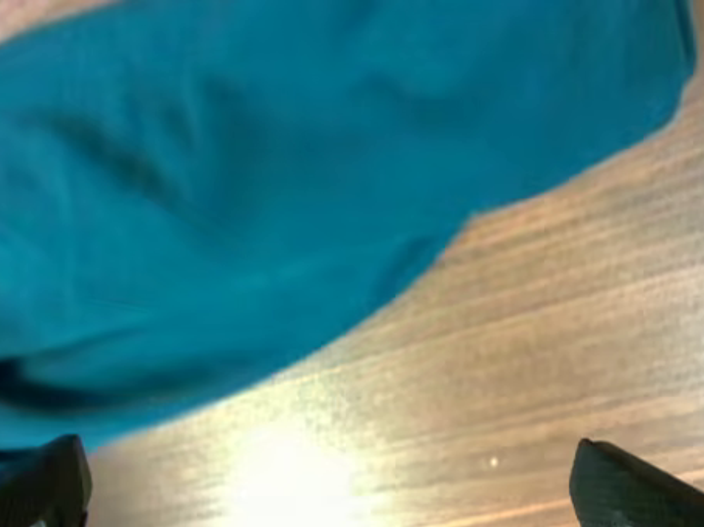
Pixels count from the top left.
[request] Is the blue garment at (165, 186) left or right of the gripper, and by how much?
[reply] Left: 7.5 cm.
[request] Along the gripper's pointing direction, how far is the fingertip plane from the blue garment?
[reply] Approx. 13.6 cm.
